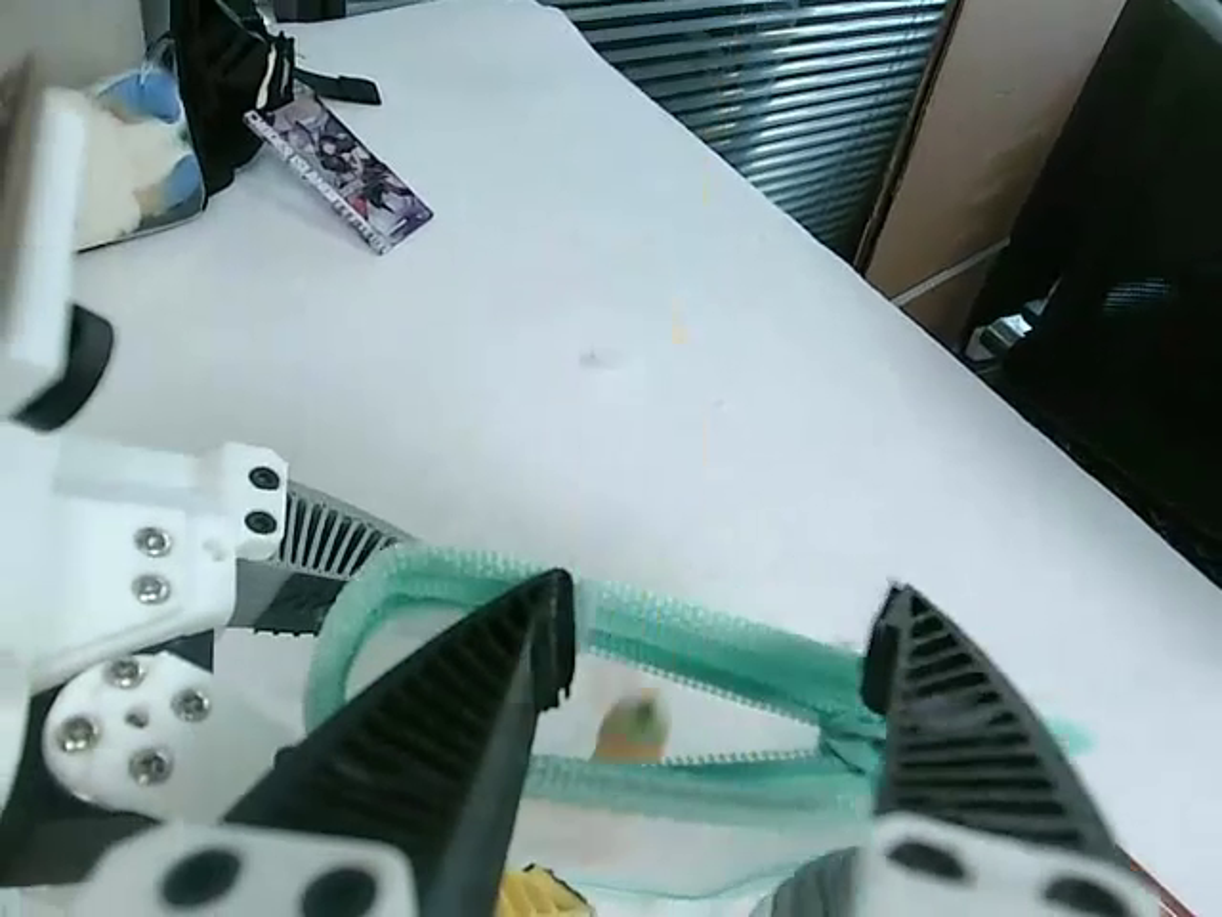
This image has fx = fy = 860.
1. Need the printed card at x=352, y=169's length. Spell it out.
Ten centimetres
